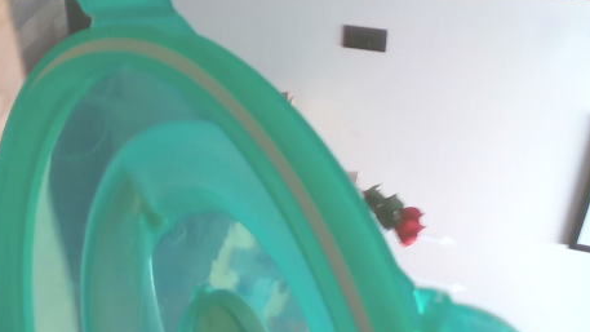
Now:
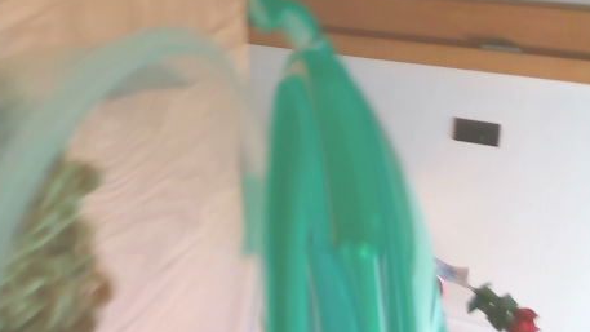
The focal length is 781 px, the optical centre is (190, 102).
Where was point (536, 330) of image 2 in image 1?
[421, 227]
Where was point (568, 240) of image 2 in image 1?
[451, 140]
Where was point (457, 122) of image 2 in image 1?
[346, 29]
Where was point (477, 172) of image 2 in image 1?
[365, 78]
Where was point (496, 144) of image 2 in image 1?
[383, 49]
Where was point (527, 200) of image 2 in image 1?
[413, 104]
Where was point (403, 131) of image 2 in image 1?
[294, 39]
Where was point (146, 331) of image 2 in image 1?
out of view
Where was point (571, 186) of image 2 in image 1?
[453, 88]
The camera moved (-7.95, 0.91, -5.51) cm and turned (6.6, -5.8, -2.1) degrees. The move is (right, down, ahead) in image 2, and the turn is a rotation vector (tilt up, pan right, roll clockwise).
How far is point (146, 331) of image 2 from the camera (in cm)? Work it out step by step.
Match in image 1: out of view, so can't triangulate
Depth ≈ 37.4 cm
